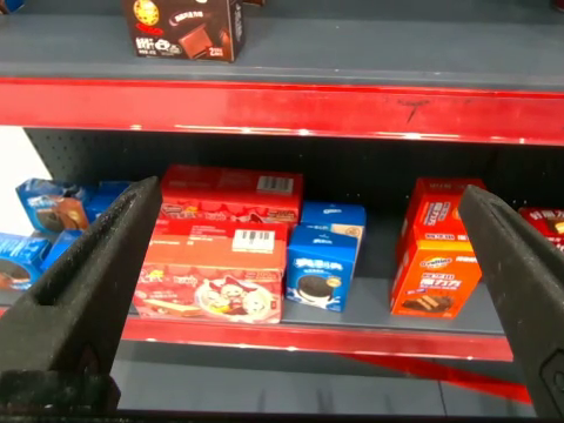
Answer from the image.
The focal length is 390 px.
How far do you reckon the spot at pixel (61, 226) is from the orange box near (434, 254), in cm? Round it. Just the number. 65
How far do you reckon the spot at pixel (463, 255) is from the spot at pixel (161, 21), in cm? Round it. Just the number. 47
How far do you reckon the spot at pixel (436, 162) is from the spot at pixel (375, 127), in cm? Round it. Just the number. 45
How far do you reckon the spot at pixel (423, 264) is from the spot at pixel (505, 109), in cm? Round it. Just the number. 30
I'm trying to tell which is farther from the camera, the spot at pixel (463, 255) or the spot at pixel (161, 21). spot at pixel (463, 255)
